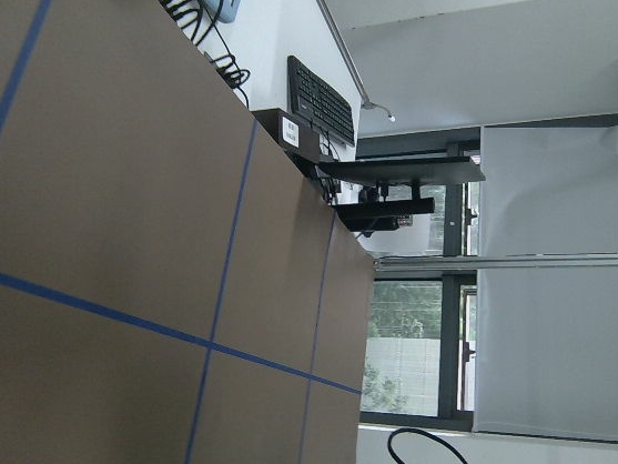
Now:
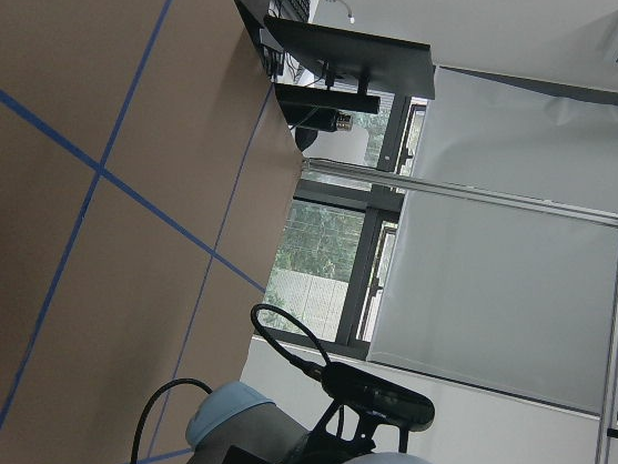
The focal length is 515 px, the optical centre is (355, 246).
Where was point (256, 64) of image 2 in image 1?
[318, 200]
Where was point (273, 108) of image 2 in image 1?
[339, 229]
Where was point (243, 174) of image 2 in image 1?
[324, 298]
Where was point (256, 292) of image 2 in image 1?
[355, 397]
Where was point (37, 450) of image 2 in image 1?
out of view
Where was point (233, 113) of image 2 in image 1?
[306, 251]
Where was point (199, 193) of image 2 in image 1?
[290, 330]
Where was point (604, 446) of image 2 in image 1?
out of view
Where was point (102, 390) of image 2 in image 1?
out of view
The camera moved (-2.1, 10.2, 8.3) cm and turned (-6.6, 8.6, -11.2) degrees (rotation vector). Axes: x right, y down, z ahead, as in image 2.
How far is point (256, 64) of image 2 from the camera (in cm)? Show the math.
In image 1: (318, 200)
Lens distortion: small
Without the rotation = (318, 200) rotated by (6.6, -8.6, 11.2) degrees = (254, 124)
Shift in y = 124 - 64 = 60 px
Pixels from centre = 124 - 246 = -122 px
Depth = (focal length · move down - pixels from centre · move ahead) / shift = (515 · 10.2 - (-122) · 8.3) / 60 = (5253 - (-1012.6)) / 60 = 6265.6 / 60 = 104.4 cm
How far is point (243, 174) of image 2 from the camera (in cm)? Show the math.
In image 1: (324, 298)
Lens distortion: small
Without the rotation = (324, 298) rotated by (6.6, -8.6, 11.2) degrees = (242, 224)
Shift in y = 224 - 174 = 50 px
Pixels from centre = 224 - 246 = -22 px
Depth = (focal length · move down - pixels from centre · move ahead) / shift = (515 · 10.2 - (-22) · 8.3) / 50 = (5253 - (-182.6)) / 50 = 5435.6 / 50 = 108.7 cm
